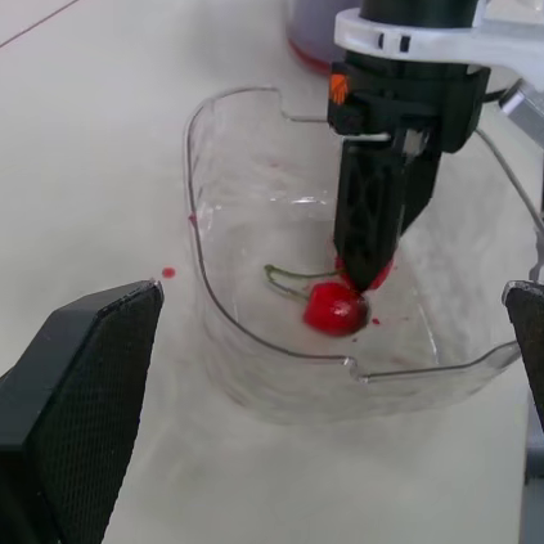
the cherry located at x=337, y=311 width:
3.1 centimeters.
